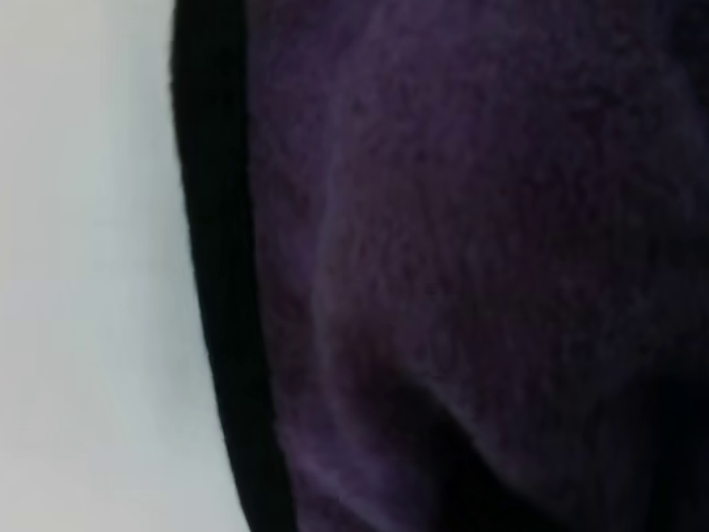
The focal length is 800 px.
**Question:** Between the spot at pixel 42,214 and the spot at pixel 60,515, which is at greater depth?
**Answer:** The spot at pixel 60,515.

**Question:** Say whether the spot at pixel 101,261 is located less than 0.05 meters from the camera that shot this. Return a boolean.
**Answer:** False

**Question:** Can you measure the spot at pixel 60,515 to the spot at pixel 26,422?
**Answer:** 0.022 meters.

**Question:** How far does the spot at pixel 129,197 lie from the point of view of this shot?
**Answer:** 0.114 meters.

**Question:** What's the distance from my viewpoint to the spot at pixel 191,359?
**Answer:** 0.128 meters.

